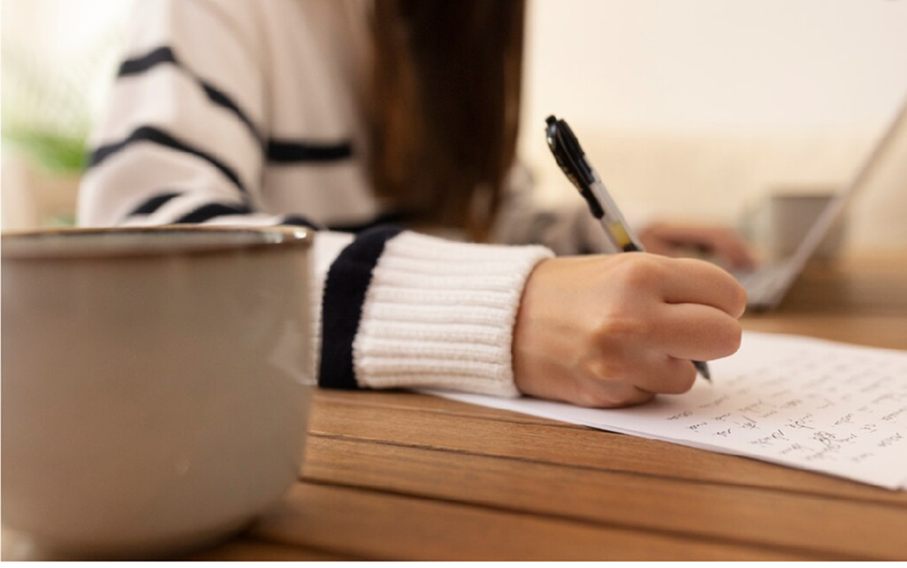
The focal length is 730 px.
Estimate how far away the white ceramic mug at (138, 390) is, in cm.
18.9
